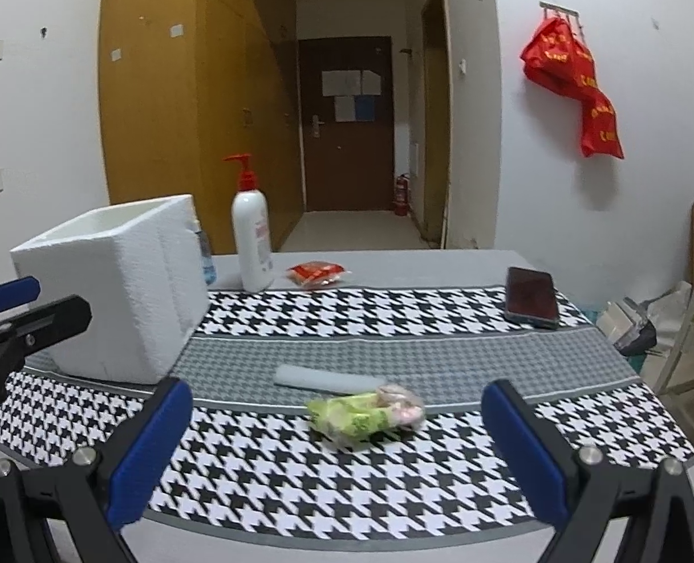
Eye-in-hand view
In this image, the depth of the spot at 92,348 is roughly 0.289 meters.
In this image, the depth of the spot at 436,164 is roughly 2.723 meters.
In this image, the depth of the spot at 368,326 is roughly 0.415 meters.
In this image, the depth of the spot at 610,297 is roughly 1.459 meters.
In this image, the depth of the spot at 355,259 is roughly 0.611 meters.
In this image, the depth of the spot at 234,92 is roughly 1.705 meters.
